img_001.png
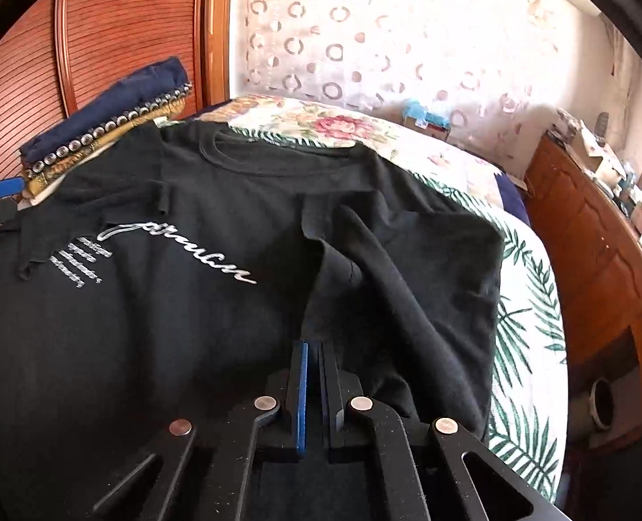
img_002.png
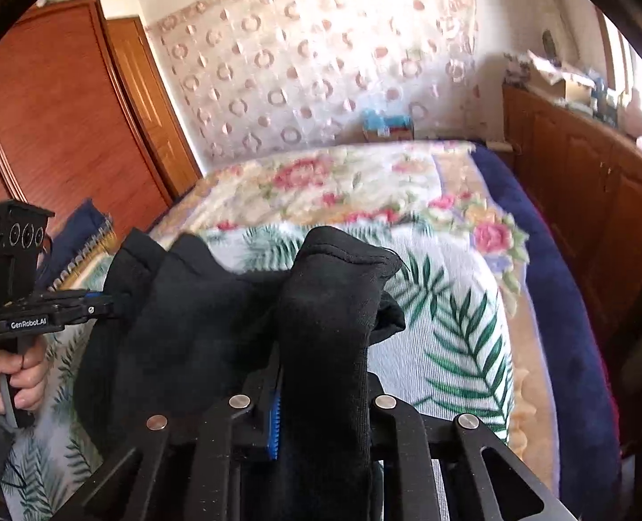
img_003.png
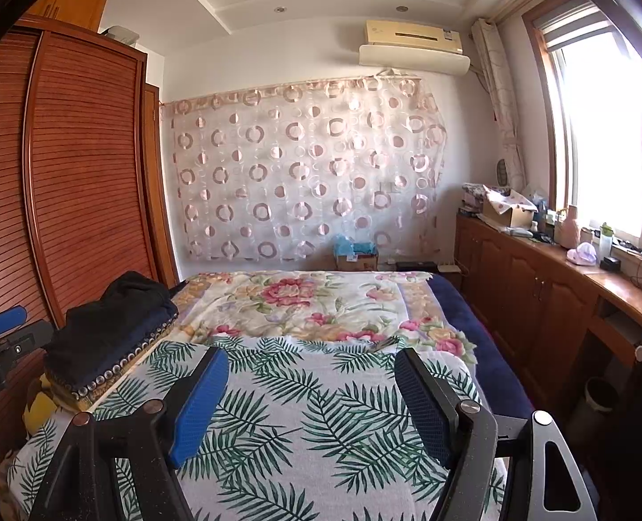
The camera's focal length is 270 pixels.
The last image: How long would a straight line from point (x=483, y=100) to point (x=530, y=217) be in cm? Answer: roughly 104.8 centimeters
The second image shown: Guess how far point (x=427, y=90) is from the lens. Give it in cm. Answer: roughly 153.0 centimeters
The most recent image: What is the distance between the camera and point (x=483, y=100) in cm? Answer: roughly 179.0 centimeters
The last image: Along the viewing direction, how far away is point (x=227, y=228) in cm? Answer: roughly 227.8 centimeters
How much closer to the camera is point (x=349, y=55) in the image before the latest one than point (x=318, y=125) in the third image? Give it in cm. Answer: 52.2 centimeters
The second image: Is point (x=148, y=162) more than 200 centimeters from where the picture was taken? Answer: nope
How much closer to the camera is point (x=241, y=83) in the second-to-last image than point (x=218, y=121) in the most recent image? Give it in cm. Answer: 29.3 centimeters
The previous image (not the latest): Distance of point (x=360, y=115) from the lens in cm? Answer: roughly 176.8 centimeters
